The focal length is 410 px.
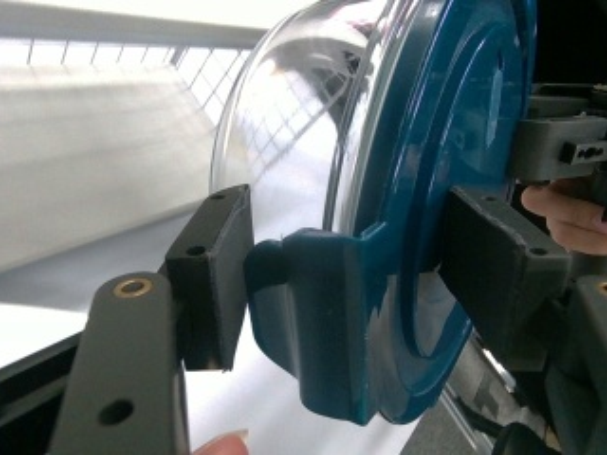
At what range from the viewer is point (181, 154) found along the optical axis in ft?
1.241

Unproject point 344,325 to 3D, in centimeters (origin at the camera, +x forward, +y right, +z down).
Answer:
(8.7, 0.9, 2.1)

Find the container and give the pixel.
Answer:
(452, 143)

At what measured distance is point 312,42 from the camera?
0.131m

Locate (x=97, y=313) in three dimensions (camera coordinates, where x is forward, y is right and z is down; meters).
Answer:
(0.069, -0.034, 0.014)

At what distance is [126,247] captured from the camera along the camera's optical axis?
32.0 cm

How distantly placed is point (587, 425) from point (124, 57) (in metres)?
0.439

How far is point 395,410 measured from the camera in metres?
0.122

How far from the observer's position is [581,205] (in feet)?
0.723

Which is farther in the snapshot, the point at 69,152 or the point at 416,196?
the point at 69,152

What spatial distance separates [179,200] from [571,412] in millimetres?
328

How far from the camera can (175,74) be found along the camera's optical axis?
0.427 meters

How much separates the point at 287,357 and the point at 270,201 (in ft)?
0.156

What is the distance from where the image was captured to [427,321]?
12.7cm

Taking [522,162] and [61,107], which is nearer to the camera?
[522,162]

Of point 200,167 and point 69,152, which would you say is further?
point 200,167

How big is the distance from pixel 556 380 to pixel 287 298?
5.6 centimetres

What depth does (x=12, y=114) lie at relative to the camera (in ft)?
0.990
